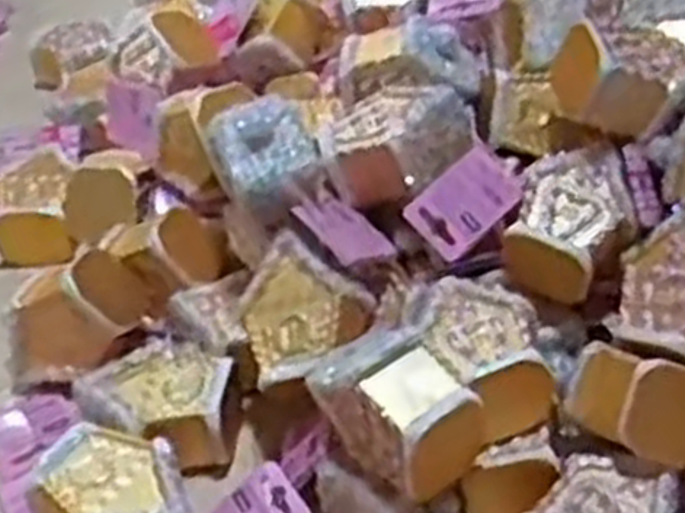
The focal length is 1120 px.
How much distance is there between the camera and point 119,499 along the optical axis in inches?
22.33

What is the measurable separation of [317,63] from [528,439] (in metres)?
0.34

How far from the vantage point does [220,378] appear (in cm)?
62.4

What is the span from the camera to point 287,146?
0.60m

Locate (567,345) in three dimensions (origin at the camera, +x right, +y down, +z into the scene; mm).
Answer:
(125, 49, 620)

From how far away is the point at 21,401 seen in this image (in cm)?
68.2

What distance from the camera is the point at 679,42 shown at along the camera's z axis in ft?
2.05

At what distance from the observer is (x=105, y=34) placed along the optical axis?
0.91 m

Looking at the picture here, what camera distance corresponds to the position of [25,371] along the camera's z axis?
2.214ft

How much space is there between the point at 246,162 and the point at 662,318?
0.23 m

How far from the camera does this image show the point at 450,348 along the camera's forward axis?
22.34 inches

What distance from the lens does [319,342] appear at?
590 mm

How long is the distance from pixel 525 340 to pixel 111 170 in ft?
1.01

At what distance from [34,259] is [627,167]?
39.6 centimetres

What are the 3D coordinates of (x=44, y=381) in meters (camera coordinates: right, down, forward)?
(-0.171, 0.071, 0.672)

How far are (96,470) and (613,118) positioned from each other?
0.33 meters

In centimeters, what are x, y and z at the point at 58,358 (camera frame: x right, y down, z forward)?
(-16.2, 5.8, 66.9)
